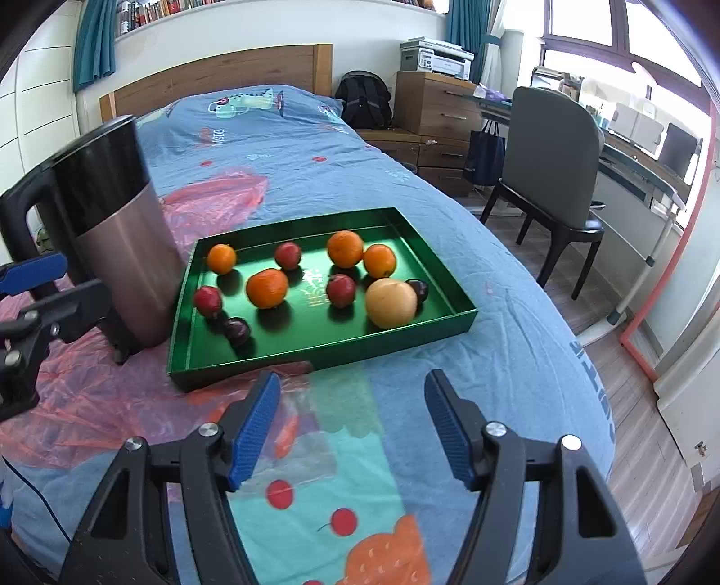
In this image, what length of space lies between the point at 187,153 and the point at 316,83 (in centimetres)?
99.8

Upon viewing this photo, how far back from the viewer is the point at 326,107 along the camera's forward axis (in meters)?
1.187

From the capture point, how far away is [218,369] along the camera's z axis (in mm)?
206

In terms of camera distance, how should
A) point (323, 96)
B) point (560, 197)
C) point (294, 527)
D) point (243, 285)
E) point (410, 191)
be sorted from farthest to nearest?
1. point (323, 96)
2. point (560, 197)
3. point (410, 191)
4. point (243, 285)
5. point (294, 527)

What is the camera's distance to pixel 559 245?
0.756 metres

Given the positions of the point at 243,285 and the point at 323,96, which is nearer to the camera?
the point at 243,285

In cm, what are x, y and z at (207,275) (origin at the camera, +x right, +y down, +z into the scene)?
(-19.2, -3.6, 33.1)

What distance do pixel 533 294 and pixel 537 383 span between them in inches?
5.66

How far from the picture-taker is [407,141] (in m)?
1.423

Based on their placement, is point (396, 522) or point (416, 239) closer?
point (396, 522)

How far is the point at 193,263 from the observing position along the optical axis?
31.1 cm

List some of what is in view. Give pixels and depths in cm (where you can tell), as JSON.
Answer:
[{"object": "bed", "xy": [517, 360], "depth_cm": 23.3}, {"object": "green tray", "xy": [251, 363], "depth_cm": 21.2}, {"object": "kettle", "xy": [121, 243], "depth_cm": 18.0}, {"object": "yellow fruit", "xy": [390, 303], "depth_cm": 25.6}, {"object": "pink plastic sheet", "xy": [90, 405]}]

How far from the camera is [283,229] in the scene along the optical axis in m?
0.370

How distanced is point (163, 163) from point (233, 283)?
0.877m

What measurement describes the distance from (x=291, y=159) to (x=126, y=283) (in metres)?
0.621

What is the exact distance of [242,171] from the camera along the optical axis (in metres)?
0.596

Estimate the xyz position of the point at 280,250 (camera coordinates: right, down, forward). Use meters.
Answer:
(-0.087, -0.063, 0.325)

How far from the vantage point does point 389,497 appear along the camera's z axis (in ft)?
0.531
